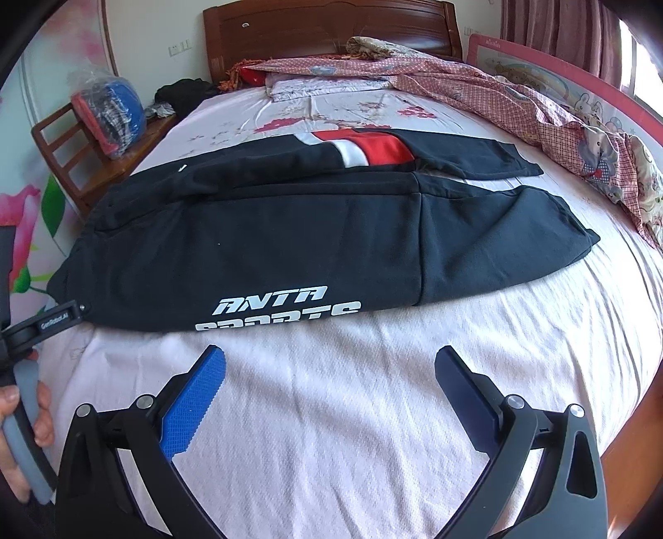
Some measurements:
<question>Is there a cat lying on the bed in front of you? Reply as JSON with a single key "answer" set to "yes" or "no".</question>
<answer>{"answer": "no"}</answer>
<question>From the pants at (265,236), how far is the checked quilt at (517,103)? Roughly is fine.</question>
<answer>73 cm</answer>
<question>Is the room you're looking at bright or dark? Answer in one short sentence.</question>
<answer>The room is brightly lit.</answer>
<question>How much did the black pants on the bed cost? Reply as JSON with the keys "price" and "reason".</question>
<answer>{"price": null, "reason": "The photo doesn't show what the pants cost, so I can't tell."}</answer>
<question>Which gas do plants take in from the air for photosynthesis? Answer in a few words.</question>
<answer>Carbon dioxide</answer>
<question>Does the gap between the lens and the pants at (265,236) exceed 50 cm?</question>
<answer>no</answer>
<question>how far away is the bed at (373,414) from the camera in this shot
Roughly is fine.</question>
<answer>16 cm</answer>
